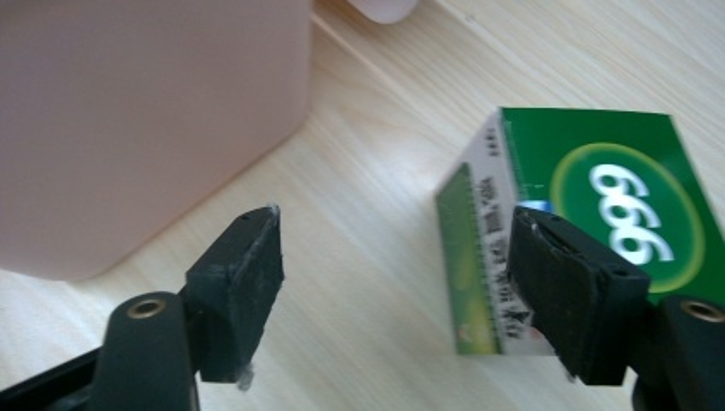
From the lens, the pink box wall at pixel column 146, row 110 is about 11.6cm away.
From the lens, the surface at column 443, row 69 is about 23.9cm away.
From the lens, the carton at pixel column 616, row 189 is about 12.8cm away.
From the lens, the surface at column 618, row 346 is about 6.6cm away.
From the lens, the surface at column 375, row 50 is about 23.7cm away.
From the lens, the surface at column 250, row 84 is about 14.4cm away.
